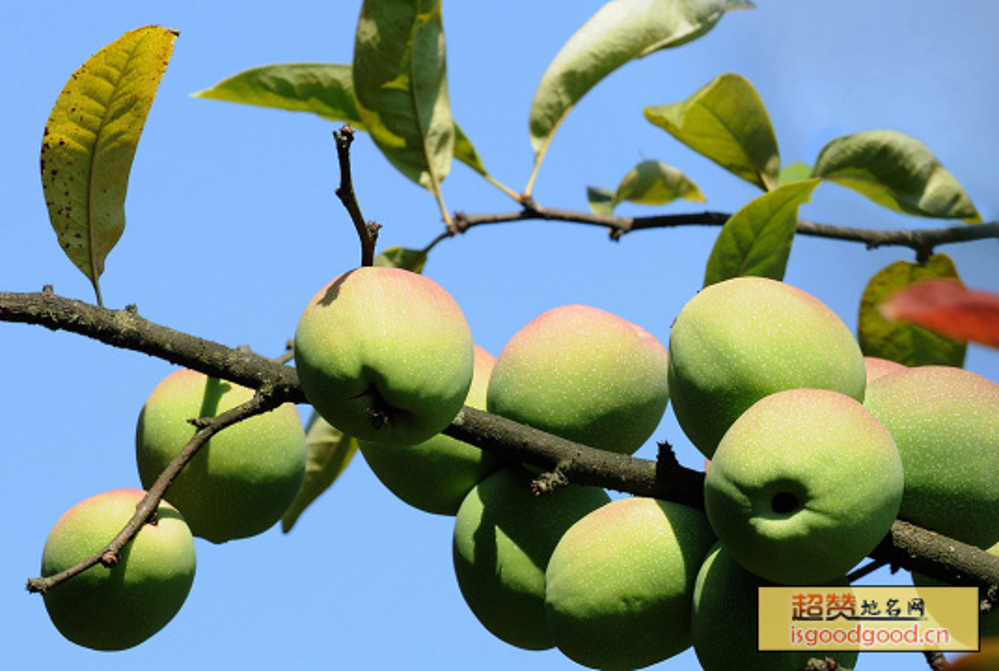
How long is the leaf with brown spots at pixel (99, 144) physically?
8.5 cm
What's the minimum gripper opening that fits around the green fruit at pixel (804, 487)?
6.0 cm
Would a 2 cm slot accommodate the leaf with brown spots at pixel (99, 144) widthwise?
no
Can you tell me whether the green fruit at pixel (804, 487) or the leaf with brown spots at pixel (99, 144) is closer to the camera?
the green fruit
